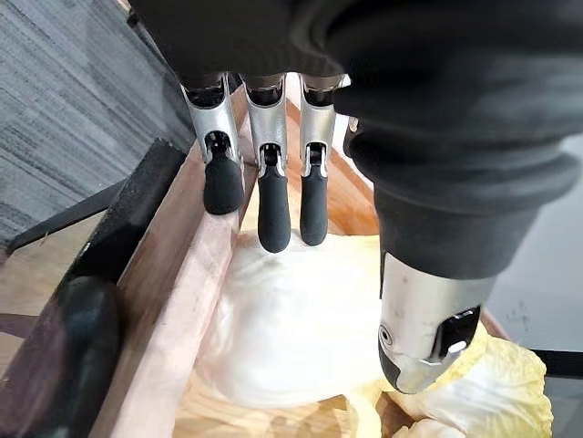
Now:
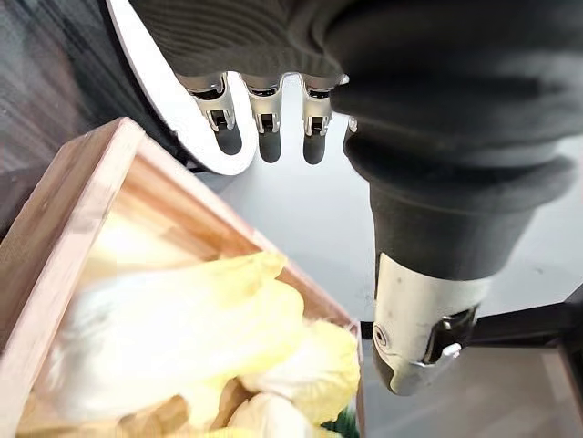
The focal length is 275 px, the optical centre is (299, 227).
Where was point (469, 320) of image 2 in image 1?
on the gripper
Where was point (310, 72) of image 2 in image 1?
on the gripper
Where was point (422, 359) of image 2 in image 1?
on the gripper
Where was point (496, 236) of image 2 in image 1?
on the gripper
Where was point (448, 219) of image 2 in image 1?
on the gripper
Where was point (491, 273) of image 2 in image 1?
on the gripper
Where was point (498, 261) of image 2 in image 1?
on the gripper
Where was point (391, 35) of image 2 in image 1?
on the gripper
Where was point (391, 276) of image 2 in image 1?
on the gripper
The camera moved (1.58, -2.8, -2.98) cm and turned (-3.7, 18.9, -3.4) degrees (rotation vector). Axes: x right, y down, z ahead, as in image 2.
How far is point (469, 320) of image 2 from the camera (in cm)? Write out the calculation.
In image 1: it moves with the camera, so can't triangulate
Estimated depth ≈ 8.9 cm
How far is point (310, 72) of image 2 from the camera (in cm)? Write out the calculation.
In image 1: it moves with the camera, so can't triangulate
Estimated depth ≈ 8.2 cm
